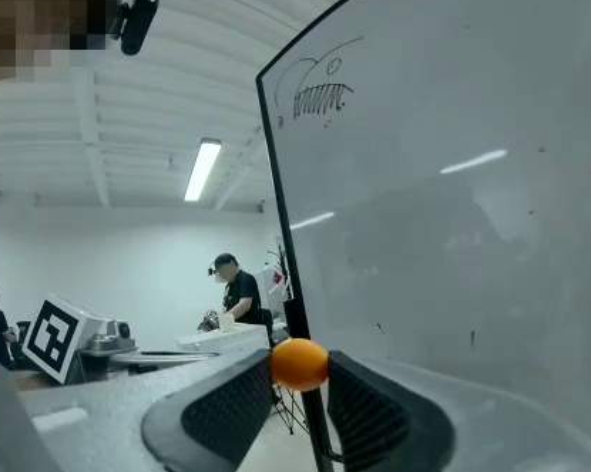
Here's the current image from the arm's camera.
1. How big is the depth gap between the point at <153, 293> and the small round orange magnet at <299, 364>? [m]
~2.51 m
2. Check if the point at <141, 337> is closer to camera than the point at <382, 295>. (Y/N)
N
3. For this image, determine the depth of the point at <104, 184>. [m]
~2.22 m
